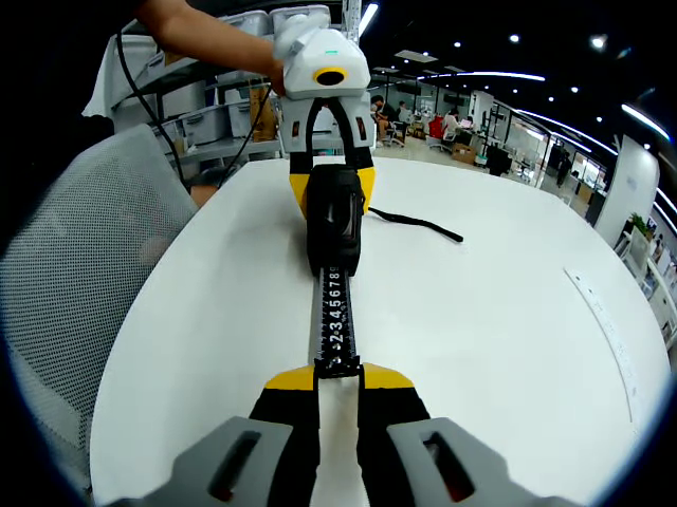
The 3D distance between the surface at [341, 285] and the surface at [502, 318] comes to 0.154 m.
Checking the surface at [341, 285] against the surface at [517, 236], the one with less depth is the surface at [341, 285].
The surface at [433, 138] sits 4.145 m from the camera.
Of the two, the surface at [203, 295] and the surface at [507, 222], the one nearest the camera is the surface at [203, 295].
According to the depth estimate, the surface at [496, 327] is 0.156 m from the camera.
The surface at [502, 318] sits 0.164 m from the camera.
